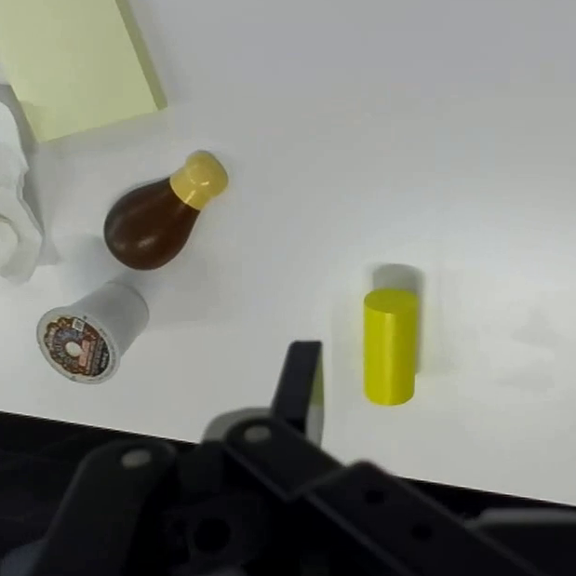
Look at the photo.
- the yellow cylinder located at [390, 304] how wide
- 0.028 m
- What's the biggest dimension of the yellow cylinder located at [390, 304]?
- 0.066 m
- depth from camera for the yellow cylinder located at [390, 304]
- 0.357 m
